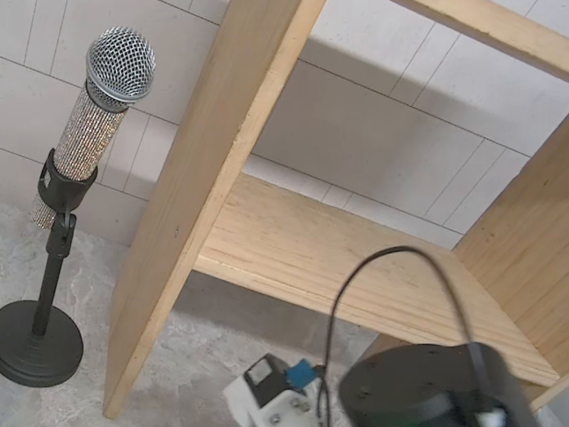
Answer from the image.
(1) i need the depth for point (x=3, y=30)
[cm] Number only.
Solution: 55.7
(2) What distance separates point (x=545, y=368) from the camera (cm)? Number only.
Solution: 55.7
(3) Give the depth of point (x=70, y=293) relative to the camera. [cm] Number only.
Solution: 54.3
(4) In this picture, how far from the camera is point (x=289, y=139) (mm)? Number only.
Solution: 726
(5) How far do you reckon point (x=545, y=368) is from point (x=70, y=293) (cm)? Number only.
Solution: 49.9
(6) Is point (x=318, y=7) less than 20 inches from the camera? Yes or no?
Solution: yes
